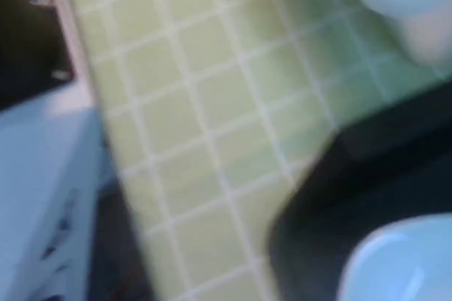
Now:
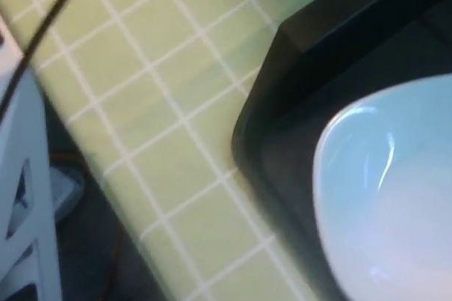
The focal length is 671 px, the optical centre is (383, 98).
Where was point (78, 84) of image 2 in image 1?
[139, 138]
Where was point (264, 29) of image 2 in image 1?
[322, 121]
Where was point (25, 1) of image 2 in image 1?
[106, 46]
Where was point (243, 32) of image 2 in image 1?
[302, 120]
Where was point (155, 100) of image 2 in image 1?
[206, 170]
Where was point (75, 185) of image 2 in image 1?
hidden
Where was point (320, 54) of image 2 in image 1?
[370, 166]
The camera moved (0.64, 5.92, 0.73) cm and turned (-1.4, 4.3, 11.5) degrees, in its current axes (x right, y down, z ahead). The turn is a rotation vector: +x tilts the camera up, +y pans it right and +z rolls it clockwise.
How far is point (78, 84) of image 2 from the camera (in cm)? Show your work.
In image 1: (139, 138)
Lens distortion: small
Corrected for the turn = (139, 138) rotated by (1.4, -4.3, -11.5) degrees = (93, 177)
Parallax in y = 177 − 84 = 93 px
Pixels from centre = 177 − 98 = 79 px
Depth = (focal length × move down − pixels from centre × move ahead) / parallax = (671 × 5.92 − 79 × 0.73) / 93 = (3972.32 − 57.67) / 93 = 3914.65 / 93 = 42.1 cm
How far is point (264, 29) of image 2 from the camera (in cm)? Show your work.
In image 1: (322, 121)
Lens distortion: small
Corrected for the turn = (322, 121) rotated by (1.4, -4.3, -11.5) degrees = (275, 122)
Parallax in y = 122 − 29 = 93 px
Pixels from centre = 122 − 98 = 24 px
Depth = (focal length × move down − pixels from centre × move ahead) / parallax = (671 × 5.92 − 24 × 0.73) / 93 = (3972.32 − 17.52) / 93 = 3954.8 / 93 = 42.5 cm
